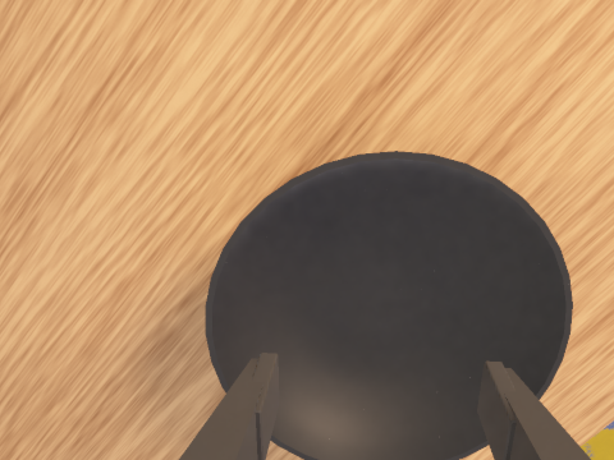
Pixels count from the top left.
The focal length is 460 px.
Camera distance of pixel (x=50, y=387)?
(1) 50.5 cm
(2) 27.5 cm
2

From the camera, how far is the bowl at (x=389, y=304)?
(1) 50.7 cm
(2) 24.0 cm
2

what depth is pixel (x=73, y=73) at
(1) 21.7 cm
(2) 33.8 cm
1

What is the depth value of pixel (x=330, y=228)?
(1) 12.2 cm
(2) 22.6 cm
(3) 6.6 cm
2

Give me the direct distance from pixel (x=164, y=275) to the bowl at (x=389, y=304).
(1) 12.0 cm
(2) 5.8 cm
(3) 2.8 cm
1

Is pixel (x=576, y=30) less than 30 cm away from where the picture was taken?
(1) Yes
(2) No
1

